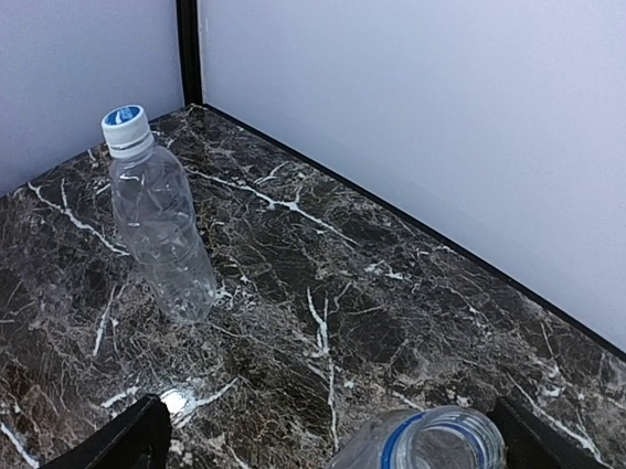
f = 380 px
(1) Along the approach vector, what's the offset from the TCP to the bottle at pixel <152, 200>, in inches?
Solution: 6.4 inches
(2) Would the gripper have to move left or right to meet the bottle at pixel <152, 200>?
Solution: left
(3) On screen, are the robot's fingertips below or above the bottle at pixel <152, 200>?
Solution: below
